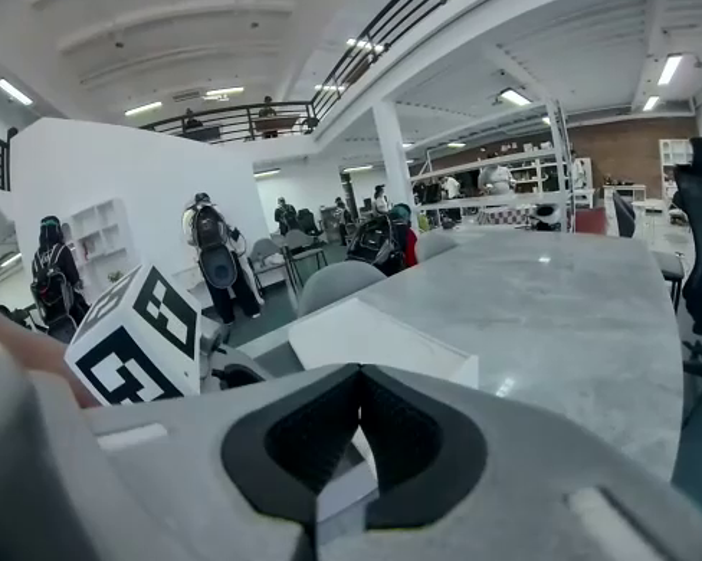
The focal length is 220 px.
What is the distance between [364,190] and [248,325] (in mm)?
4115

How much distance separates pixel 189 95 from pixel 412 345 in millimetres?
6624

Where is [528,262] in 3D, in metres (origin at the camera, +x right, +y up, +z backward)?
(0.498, 0.042, -0.500)

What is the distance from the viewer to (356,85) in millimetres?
2453

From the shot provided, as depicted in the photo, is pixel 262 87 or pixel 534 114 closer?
pixel 534 114

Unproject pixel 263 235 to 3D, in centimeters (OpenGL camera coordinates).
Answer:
(-124.2, 62.7, -295.1)

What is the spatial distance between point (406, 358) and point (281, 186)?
186.59 inches

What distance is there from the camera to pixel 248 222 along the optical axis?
110.51 inches

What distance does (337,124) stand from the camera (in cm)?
334.3

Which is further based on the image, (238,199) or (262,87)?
(262,87)

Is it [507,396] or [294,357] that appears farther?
[294,357]

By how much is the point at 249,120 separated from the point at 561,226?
5289 millimetres

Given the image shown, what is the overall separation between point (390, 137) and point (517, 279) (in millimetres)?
2810

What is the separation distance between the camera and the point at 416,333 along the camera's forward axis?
0.266 m

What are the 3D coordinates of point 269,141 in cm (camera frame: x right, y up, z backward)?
(-163.8, 267.8, -365.7)

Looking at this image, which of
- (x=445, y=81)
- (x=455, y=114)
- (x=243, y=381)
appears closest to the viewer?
(x=243, y=381)

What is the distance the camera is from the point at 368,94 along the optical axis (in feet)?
7.971

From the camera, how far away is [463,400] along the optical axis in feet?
0.222

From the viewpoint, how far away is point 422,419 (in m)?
0.066

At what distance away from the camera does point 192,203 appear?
2324 millimetres

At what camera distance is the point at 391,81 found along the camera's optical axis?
2.028 meters

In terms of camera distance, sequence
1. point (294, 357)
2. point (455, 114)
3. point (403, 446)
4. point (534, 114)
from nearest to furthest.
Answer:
1. point (403, 446)
2. point (294, 357)
3. point (534, 114)
4. point (455, 114)

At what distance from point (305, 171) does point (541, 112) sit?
167.85 inches
